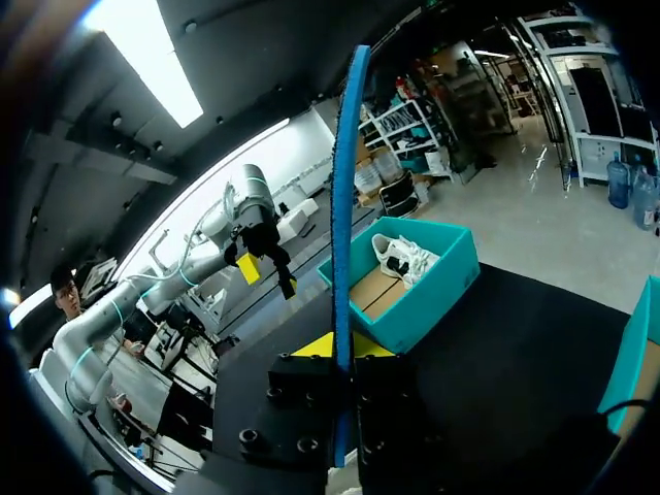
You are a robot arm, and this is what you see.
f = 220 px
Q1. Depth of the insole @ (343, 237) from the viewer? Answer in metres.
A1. around 0.08 m

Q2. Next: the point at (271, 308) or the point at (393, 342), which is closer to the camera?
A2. the point at (393, 342)

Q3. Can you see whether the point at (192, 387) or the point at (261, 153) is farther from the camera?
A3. the point at (261, 153)

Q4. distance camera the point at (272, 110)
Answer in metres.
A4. around 3.82 m

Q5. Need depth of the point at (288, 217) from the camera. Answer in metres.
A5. around 2.20 m

